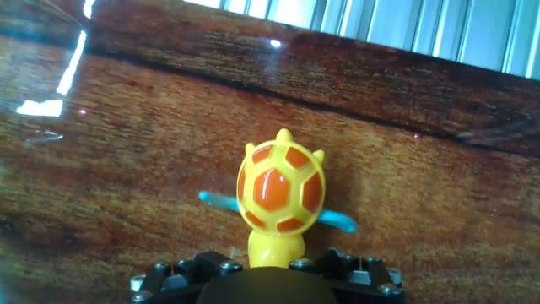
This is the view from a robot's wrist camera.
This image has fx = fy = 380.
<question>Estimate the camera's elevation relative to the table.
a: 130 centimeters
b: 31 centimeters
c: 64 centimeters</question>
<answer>b: 31 centimeters</answer>
